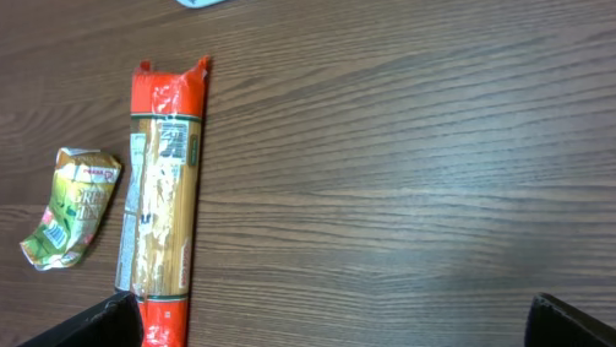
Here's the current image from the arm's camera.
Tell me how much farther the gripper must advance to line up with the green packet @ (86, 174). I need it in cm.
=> 30.7 centimeters
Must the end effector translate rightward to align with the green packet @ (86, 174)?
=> nope
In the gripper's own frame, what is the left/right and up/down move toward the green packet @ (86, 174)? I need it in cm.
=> 26.5 centimeters to the left, 11.0 centimeters down
